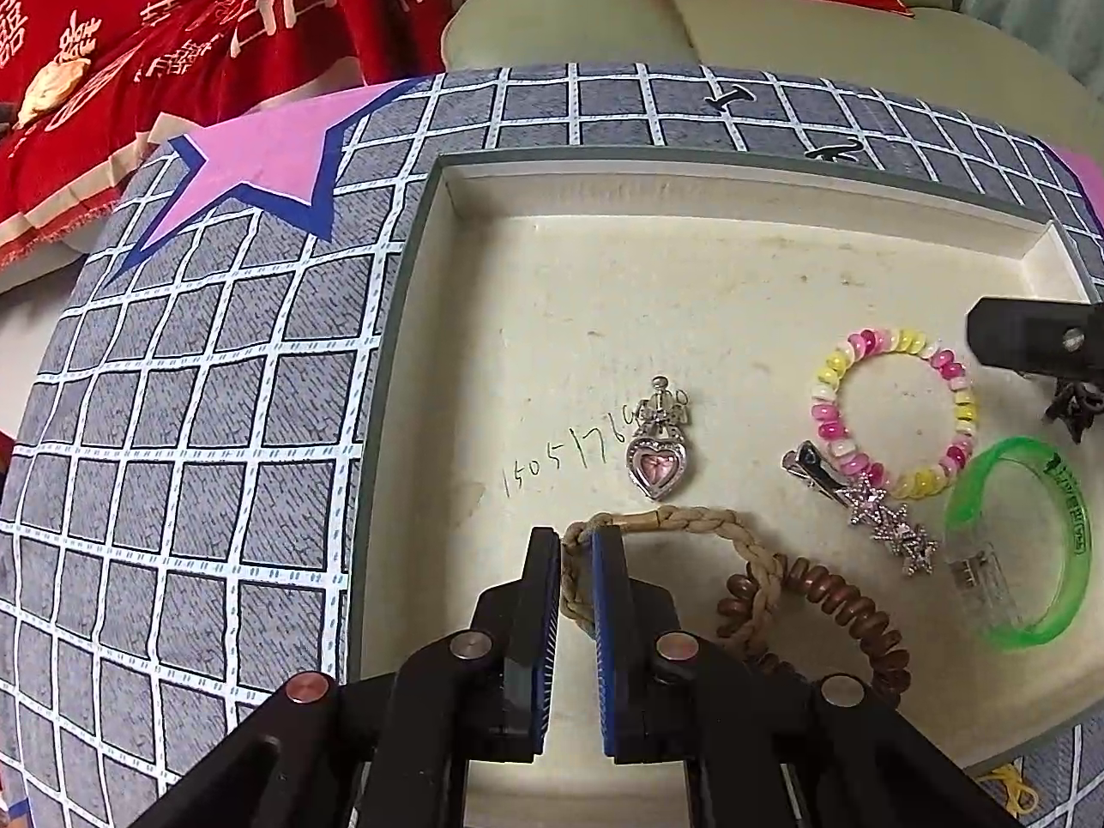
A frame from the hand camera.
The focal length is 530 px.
Q1. the pink heart pendant, width
Tell me briefly.
A1. My estimate is 17 mm.

Q2. Nearer to camera: the pink heart pendant, or the cream tray? Tell me briefly.
A2. Should be the pink heart pendant.

